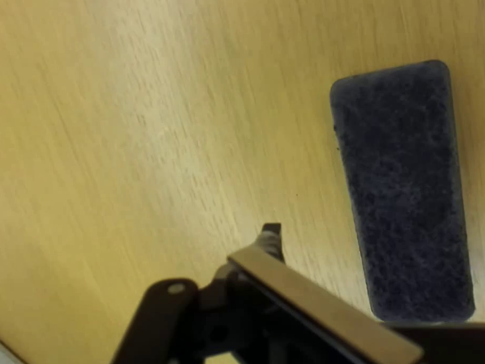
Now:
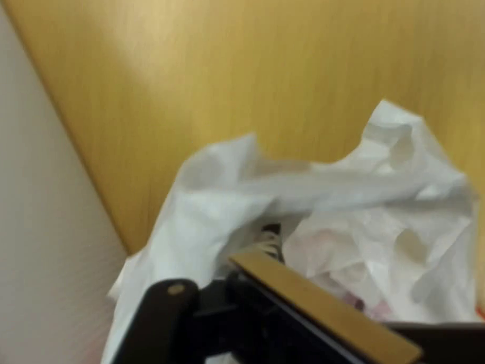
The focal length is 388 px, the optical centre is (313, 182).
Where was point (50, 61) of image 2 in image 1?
out of view
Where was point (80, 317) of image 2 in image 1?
out of view
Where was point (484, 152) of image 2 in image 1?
out of view
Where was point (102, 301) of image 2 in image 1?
out of view
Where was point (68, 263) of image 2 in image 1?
out of view
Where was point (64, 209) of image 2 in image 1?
out of view
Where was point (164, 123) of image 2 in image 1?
out of view
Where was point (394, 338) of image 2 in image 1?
on the gripper
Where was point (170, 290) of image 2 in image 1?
on the gripper
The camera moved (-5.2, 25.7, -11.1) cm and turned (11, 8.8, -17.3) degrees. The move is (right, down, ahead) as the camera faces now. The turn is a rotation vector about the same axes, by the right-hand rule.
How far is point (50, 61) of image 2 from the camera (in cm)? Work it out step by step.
Match in image 1: out of view, so can't triangulate
Estimated depth ≈ 36.6 cm
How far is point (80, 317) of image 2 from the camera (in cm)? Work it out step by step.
Match in image 1: out of view, so can't triangulate
Estimated depth ≈ 28.8 cm
